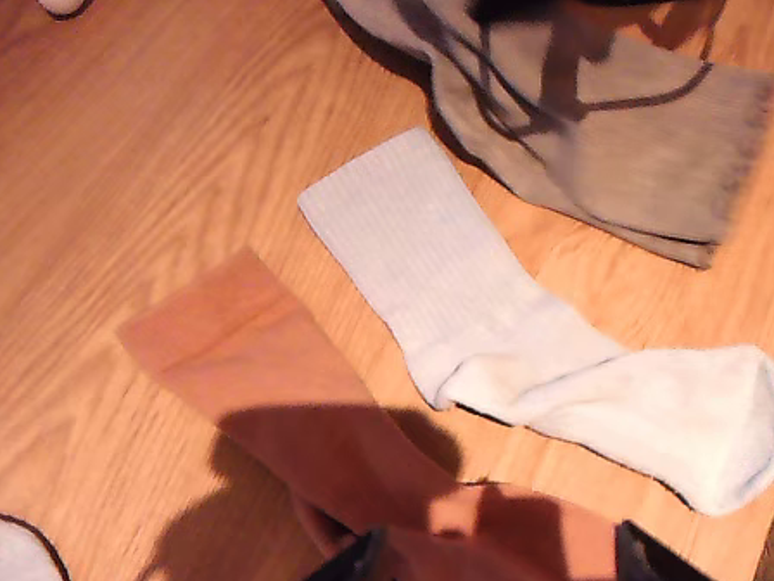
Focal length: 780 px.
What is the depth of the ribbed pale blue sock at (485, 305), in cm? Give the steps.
True size ≈ 23.5 cm
Edges: (306, 188), (765, 488)
Size in the image = √((765 − 306)² + (488 − 188)²) = 548 px
Depth = focal length × true size / size in the image = 780 × 23.5 / 548 = 33.4 cm
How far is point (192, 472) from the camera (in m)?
0.320
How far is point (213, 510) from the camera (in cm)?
31.4
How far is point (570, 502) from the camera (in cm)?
30.7
